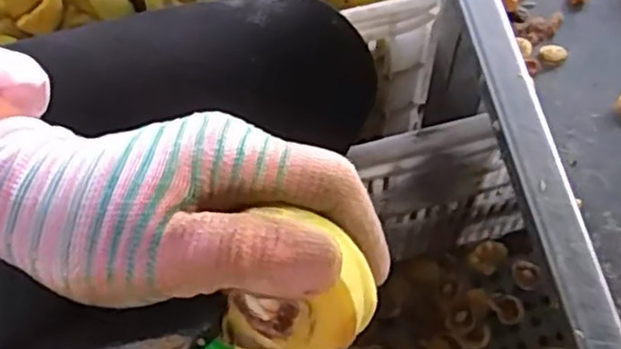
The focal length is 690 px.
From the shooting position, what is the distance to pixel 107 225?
217 mm

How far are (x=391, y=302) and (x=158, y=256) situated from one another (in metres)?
0.572

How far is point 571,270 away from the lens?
30.6 centimetres

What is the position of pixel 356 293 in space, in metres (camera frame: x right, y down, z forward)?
(0.015, 0.040, 0.230)

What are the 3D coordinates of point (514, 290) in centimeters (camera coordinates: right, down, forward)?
(22.4, 12.7, 75.7)

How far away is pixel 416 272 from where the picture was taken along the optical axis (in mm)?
760

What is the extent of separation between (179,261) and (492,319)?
587 mm

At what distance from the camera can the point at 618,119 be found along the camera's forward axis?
0.398m

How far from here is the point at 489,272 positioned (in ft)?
2.515

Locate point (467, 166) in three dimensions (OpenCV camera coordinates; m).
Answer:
(0.130, -0.006, 0.573)

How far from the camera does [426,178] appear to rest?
572 millimetres

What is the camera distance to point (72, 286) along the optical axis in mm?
226

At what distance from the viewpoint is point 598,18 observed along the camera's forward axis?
1.424 feet

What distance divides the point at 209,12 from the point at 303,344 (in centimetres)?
27.6

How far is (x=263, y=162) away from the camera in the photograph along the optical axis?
23.2 centimetres

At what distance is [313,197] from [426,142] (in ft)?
1.034
